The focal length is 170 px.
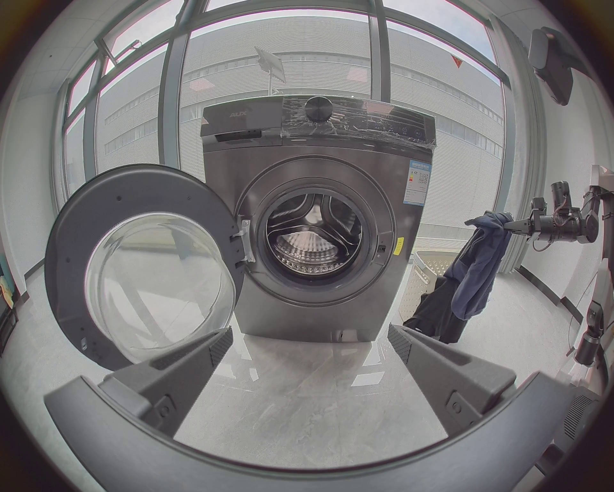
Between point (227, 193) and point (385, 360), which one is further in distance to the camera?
point (385, 360)

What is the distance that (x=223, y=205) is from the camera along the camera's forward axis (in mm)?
346

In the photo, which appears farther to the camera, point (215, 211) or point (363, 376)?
point (363, 376)

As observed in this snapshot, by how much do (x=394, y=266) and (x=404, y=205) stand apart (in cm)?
18.2

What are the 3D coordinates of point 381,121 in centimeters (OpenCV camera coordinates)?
(16.7, -27.6, 29.8)

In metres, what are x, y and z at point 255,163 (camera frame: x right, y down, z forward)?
(-0.122, -0.194, 0.361)

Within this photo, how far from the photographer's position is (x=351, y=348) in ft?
2.060

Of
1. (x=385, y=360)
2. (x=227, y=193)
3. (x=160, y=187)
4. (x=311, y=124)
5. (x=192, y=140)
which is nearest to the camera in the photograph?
(x=160, y=187)

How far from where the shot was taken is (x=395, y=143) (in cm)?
31.6

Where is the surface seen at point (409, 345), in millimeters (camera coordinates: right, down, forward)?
(57, 56, 74)

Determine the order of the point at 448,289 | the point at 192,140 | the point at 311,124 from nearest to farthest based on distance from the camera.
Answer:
the point at 311,124, the point at 448,289, the point at 192,140

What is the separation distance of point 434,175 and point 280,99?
1306mm

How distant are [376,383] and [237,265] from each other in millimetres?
645

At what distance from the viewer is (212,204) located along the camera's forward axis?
31.9 cm

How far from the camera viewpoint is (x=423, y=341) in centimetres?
7.0

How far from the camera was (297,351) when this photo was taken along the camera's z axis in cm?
61.7

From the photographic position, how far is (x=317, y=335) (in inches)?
24.23

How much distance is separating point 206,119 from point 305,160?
0.275 meters

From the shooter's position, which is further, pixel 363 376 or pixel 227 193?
pixel 363 376

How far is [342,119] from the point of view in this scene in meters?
0.303

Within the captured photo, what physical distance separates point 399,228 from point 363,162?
7.83 inches

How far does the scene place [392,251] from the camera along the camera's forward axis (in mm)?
440

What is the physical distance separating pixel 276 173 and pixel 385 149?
0.852 feet
